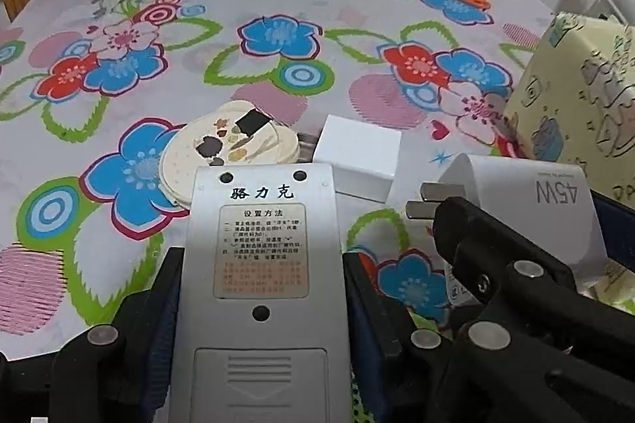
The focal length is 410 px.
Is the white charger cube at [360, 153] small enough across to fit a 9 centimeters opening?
Yes.
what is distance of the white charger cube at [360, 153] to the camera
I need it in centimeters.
21.3
